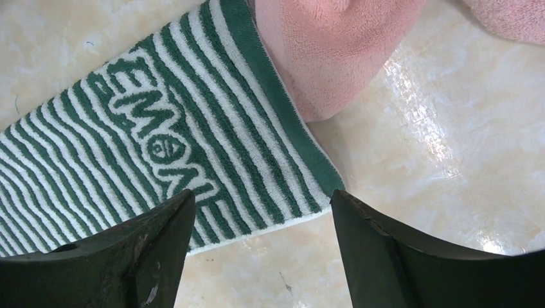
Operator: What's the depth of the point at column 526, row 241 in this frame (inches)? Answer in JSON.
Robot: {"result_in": 7.7}
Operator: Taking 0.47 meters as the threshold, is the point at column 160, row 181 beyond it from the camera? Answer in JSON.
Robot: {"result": false}
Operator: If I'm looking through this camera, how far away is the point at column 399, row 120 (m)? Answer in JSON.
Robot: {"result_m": 0.192}
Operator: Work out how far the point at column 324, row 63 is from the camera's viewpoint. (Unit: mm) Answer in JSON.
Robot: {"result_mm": 168}
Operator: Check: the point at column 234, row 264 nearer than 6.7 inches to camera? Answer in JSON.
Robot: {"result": false}
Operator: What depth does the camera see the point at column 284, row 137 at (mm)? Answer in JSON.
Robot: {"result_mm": 209}
